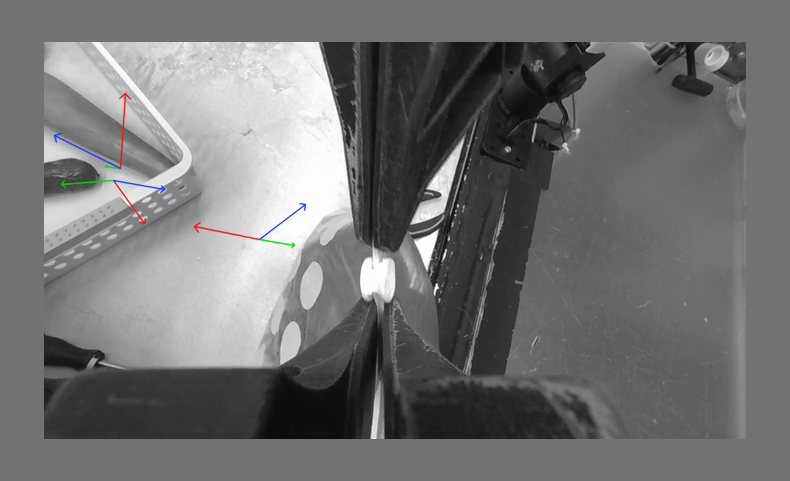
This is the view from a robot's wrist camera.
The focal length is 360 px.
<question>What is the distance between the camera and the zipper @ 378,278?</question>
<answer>12.5 centimeters from the camera.</answer>
